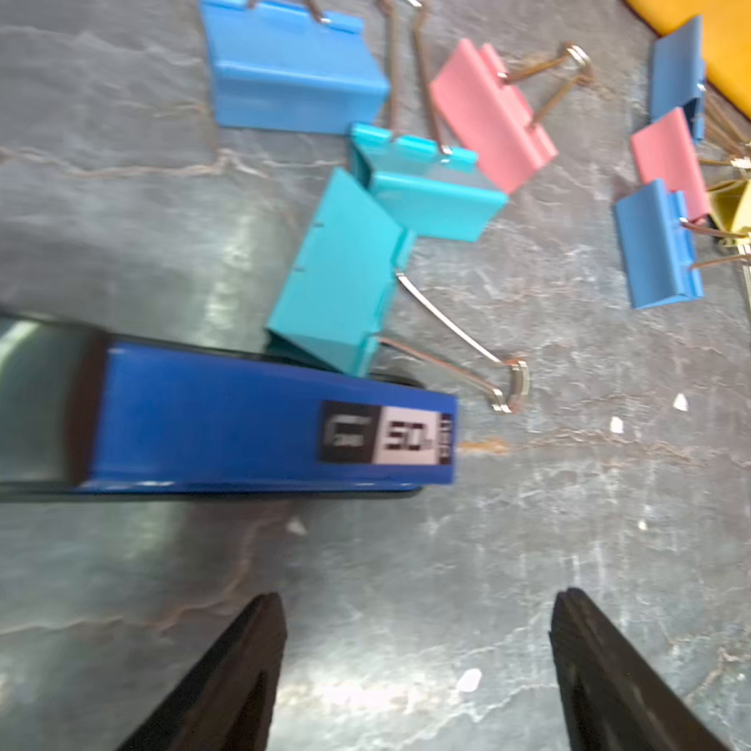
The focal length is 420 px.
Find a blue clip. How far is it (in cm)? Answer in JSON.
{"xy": [295, 74], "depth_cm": 12.5}
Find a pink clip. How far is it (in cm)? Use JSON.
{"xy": [663, 147], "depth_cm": 21.2}
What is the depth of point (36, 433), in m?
0.065
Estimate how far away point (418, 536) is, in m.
0.145
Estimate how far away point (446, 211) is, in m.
0.153
